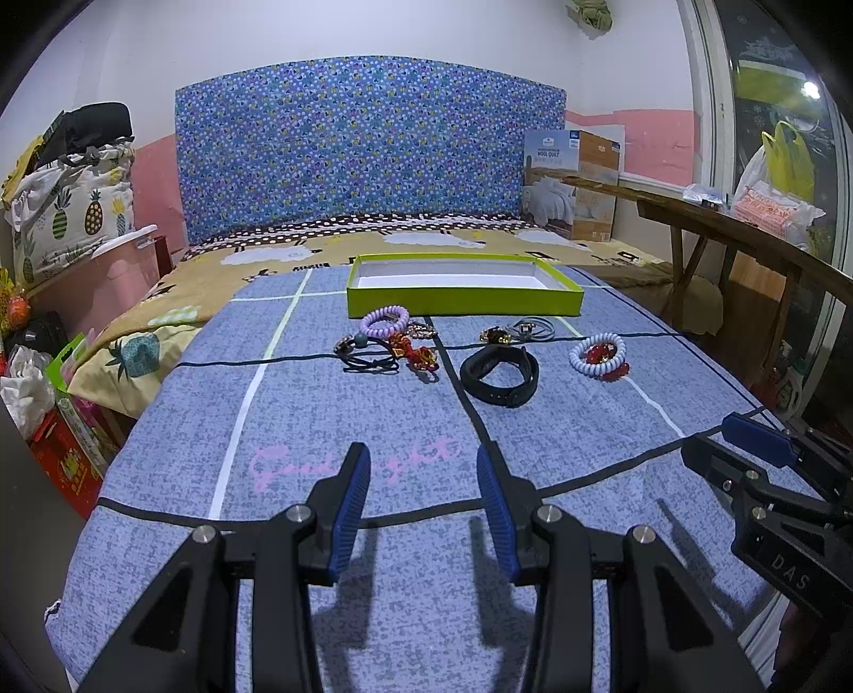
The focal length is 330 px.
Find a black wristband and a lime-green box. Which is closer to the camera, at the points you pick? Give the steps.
Black wristband: at (481, 364), depth ≈ 25.5 cm
Lime-green box: at (496, 292), depth ≈ 34.6 cm
Compare the depths: 25.5 < 34.6
Answer: black wristband
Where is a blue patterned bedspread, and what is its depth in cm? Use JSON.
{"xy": [421, 612], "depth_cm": 10.6}
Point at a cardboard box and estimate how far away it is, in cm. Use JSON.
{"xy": [555, 205], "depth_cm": 128.8}
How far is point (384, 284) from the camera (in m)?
0.439
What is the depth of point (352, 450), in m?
0.112
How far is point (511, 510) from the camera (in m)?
0.080
